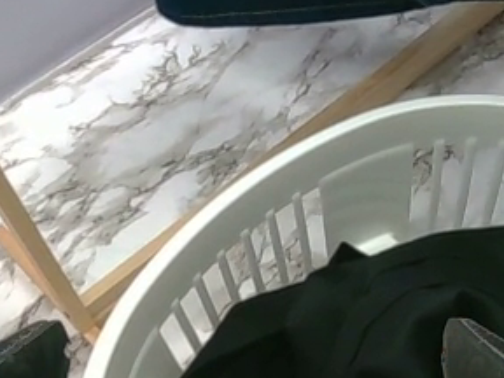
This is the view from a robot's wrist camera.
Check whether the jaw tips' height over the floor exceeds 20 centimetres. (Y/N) Y
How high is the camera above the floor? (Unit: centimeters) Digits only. 47.6
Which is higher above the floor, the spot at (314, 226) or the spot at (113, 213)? spot at (314, 226)
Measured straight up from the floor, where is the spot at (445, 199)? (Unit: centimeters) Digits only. 7.6
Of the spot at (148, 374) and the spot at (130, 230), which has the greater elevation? spot at (148, 374)
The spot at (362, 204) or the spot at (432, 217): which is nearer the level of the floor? spot at (432, 217)
